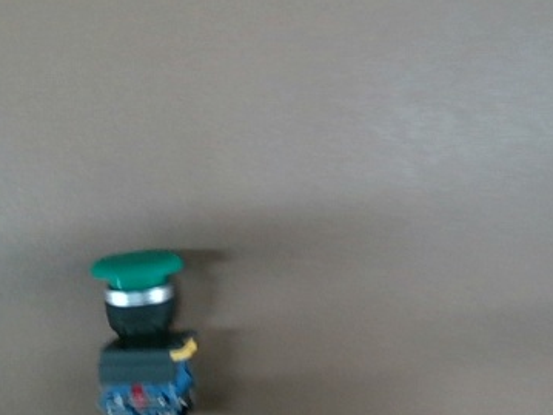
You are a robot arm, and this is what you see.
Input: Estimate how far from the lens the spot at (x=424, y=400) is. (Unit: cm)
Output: 26.8
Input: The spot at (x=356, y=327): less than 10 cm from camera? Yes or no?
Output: no
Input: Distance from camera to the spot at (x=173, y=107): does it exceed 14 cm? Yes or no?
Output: yes
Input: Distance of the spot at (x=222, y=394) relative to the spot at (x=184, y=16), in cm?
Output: 17.4
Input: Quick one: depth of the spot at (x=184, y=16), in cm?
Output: 27.4
